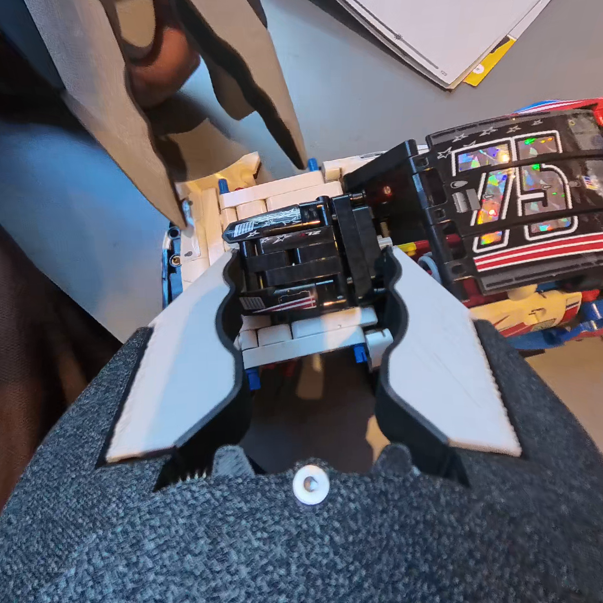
Depth to the spot at (68, 52), please. In inches, please. No need to be exact.
5 inches
How distant is the spot at (167, 92) from the spot at (358, 314)? In inches, please. No need to be exact.
7 inches
Is the spot at (580, 265) set back farther from the camera than the spot at (167, 92)?
No
More than 2.6 inches between the camera and the spot at (366, 358)?
Yes
What's the as-the-crow-flies distance from the spot at (366, 358) to the spot at (580, 265)? In inches, please. No need to be exact.
4 inches
How far back from the lens is the spot at (358, 314)? In inches, please. No need to be exact.
6 inches
